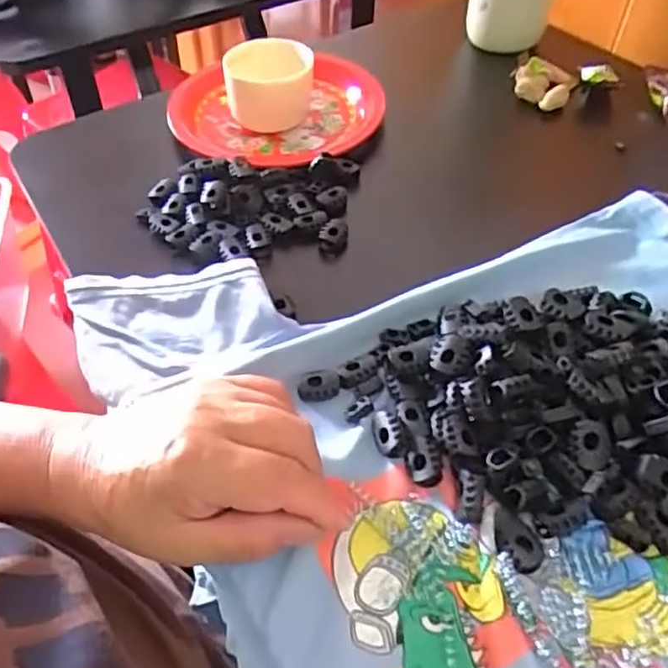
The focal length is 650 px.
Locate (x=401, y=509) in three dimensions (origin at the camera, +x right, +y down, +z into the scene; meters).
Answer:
(0.029, 0.079, 0.303)

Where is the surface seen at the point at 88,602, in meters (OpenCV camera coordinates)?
(-0.095, 0.104, 0.248)

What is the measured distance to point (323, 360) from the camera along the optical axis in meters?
0.353

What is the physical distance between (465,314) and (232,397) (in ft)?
0.495

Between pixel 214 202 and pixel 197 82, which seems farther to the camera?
pixel 197 82

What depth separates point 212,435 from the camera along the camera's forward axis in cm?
26.3

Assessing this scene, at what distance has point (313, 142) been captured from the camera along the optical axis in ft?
1.626

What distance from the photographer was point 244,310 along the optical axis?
37.1cm

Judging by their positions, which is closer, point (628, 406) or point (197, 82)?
point (628, 406)

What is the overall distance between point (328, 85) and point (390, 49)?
0.129 meters

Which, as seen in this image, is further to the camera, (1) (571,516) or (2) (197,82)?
(2) (197,82)

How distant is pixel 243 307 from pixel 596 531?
20.5 cm

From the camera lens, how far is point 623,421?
1.049 ft

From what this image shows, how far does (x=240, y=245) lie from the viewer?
41.0cm

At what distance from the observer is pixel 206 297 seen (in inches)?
15.06

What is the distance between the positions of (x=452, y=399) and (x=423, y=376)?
0.031m

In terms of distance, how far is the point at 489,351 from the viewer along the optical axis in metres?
0.333

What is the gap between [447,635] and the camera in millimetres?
273

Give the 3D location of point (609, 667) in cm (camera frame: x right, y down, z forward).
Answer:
(10.3, 12.6, 26.6)

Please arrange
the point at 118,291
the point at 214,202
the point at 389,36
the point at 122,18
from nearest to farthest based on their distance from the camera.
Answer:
1. the point at 118,291
2. the point at 214,202
3. the point at 389,36
4. the point at 122,18

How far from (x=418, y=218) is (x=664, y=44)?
253 millimetres

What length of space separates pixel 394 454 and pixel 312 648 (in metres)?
0.095

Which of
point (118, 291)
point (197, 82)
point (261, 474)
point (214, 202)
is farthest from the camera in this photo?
point (197, 82)
